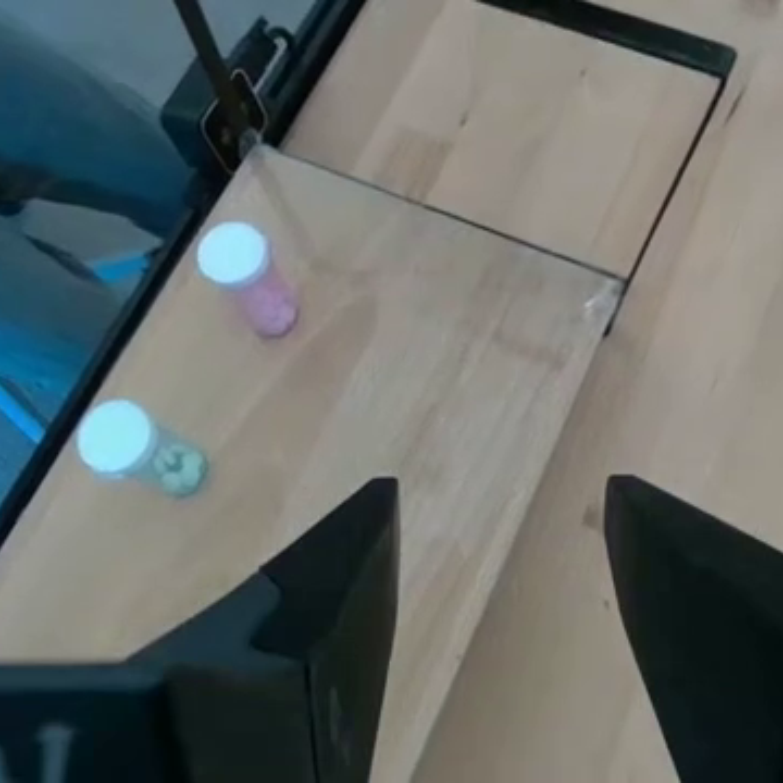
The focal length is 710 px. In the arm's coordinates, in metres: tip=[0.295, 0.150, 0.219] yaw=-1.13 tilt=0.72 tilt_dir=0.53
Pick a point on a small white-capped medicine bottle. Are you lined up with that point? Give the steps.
Small white-capped medicine bottle: at (129, 449)
Spot straight below the gripper: (498, 605)
Gap right in the picture: about -0.127 m
Gap up in the picture: about 0.045 m
Picture right, in the arm's axes = (cos(yaw), sin(yaw)) = (cos(-1.13), sin(-1.13)) = (0.427, -0.904)
Picture up, in the arm's axes = (-sin(yaw), cos(yaw)) = (0.904, 0.427)
Move = gap right * picture right + gap up * picture up = -0.127 * (0.427, -0.904) + 0.045 * (0.904, 0.427) = (-0.014, 0.134) m
Goal = tip + move = (0.295, 0.150) + (-0.014, 0.134) = (0.281, 0.284) m
Distance to move = sqrt((-0.014)^2 + 0.134^2) = 0.135 m
Lined up (within 0.02 m)? 0.135 >= 0.02, so no
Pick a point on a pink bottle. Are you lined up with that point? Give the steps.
Pink bottle: at (235, 253)
Spot straight below the gripper: (498, 605)
Gap right in the picture: about -0.096 m
Gap up in the picture: about 0.119 m
Picture right, in the arm's axes = (cos(yaw), sin(yaw)) = (cos(-1.13), sin(-1.13)) = (0.427, -0.904)
Picture up, in the arm's axes = (-sin(yaw), cos(yaw)) = (0.904, 0.427)
Move = gap right * picture right + gap up * picture up = -0.096 * (0.427, -0.904) + 0.119 * (0.904, 0.427) = (0.067, 0.138) m
Goal = tip + move = (0.295, 0.150) + (0.067, 0.138) = (0.362, 0.288) m
Distance to move = sqrt(0.067^2 + 0.138^2) = 0.153 m
Lined up (within 0.02 m)? 0.153 >= 0.02, so no
